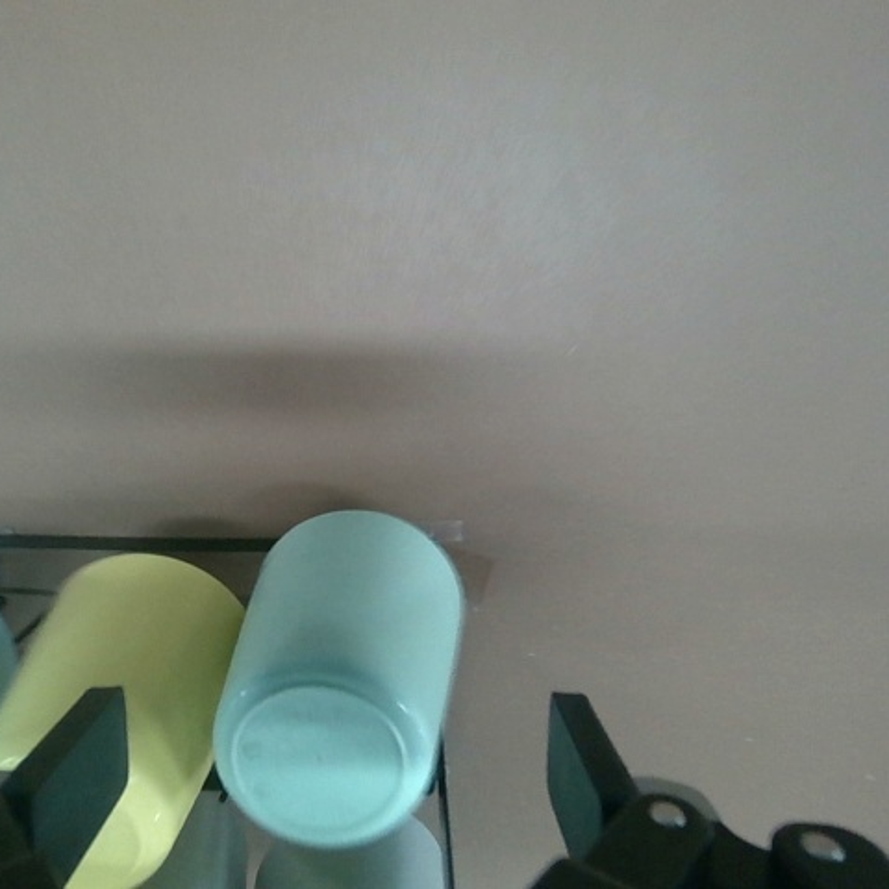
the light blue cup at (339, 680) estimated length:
9.8 cm
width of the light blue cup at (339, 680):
6.0 cm
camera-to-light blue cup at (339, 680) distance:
17.8 cm
